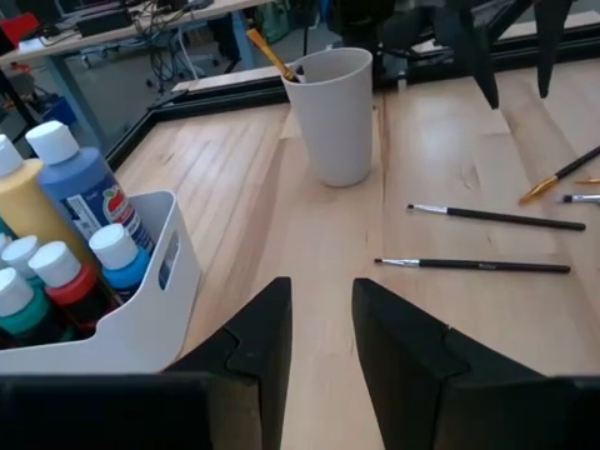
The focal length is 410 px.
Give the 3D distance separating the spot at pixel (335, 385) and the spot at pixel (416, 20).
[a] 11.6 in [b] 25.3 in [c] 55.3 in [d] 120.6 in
[a]
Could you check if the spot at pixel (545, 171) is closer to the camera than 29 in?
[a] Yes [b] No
[a]
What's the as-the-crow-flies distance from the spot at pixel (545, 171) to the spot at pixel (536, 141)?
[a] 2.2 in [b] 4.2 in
[a]
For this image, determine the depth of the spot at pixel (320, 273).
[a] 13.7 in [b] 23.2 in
[a]
